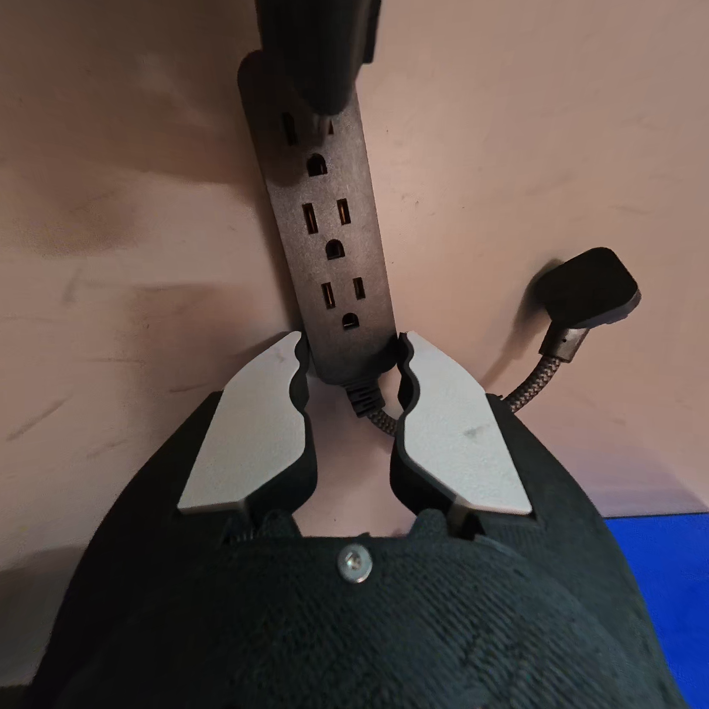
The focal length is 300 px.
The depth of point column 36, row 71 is 102 millimetres.
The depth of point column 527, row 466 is 70 millimetres.
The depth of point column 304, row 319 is 124 millimetres.
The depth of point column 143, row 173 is 116 millimetres.
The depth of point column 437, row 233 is 144 millimetres.
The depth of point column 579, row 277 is 140 millimetres.
